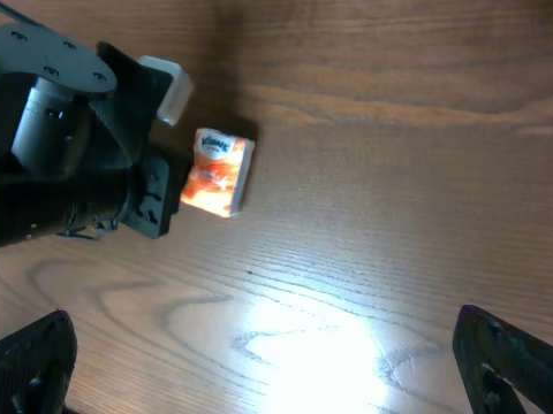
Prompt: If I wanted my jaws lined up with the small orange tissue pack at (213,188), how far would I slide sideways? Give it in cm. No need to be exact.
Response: 4 cm to the left

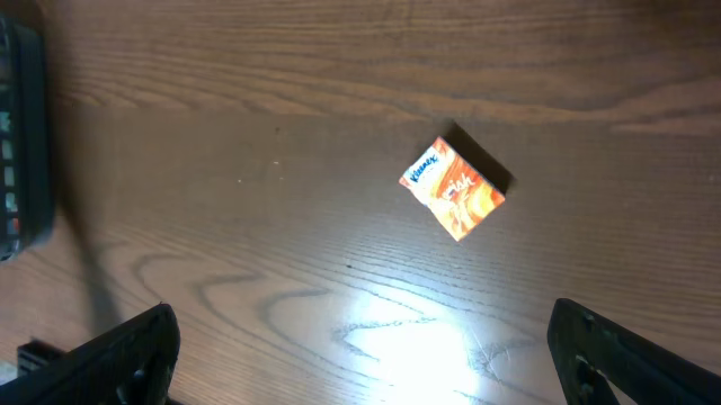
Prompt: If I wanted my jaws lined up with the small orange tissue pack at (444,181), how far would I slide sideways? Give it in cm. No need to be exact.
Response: 7 cm to the right

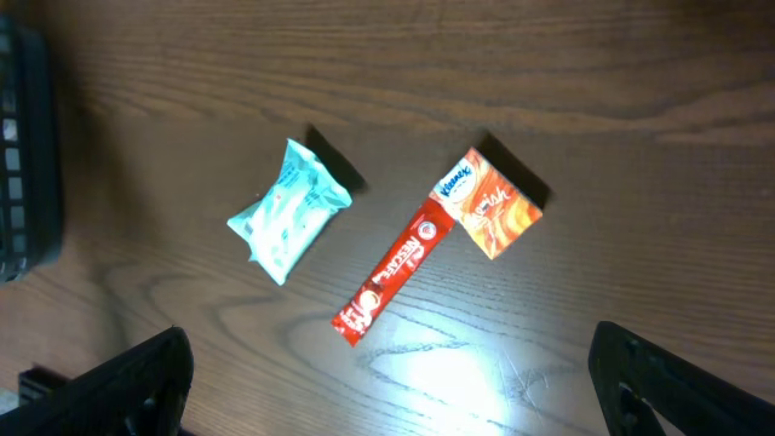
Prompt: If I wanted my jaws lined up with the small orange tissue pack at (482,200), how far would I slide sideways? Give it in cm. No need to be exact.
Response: 7 cm to the right

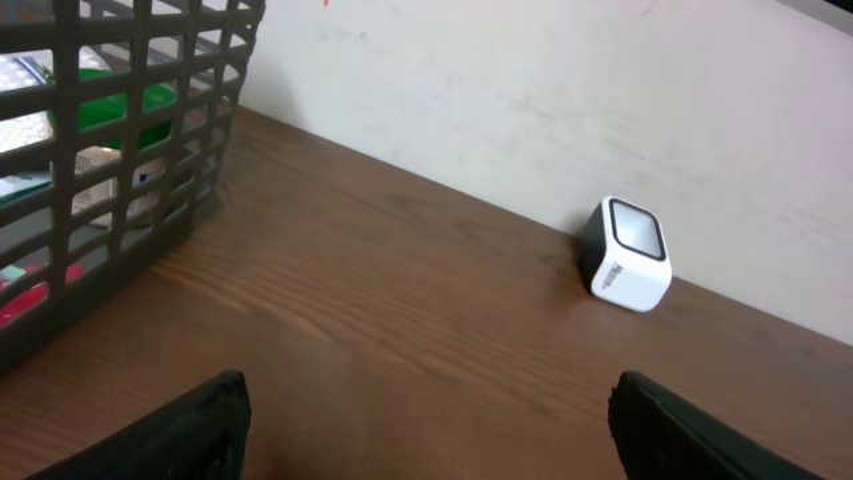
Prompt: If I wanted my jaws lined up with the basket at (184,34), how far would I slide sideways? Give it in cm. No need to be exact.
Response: 12 cm to the left

